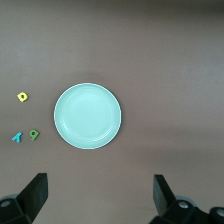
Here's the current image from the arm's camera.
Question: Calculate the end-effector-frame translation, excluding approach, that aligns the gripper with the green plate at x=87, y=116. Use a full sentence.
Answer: In its own frame, the gripper should go toward the green plate at x=87, y=116 by 6.6 cm left and 0.1 cm up.

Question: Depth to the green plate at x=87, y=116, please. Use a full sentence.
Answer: In this image, the depth of the green plate at x=87, y=116 is roughly 55.7 cm.

